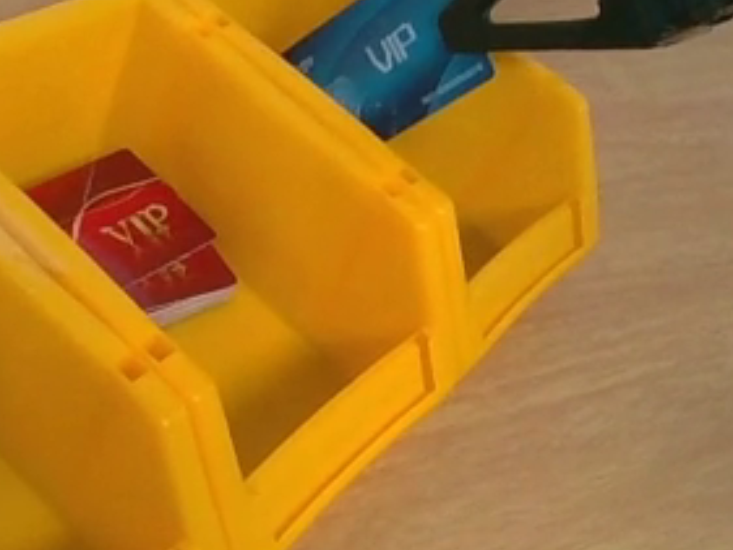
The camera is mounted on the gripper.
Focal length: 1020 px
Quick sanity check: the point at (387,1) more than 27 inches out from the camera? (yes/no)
no
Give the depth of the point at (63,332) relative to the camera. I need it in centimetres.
Depth: 25.4 centimetres.
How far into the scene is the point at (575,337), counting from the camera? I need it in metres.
0.452 metres, roughly.
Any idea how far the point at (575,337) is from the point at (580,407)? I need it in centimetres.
Just about 3.8 centimetres.
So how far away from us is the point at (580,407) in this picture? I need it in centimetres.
Approximately 42.5 centimetres.
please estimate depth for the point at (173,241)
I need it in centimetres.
It's 37.1 centimetres away.
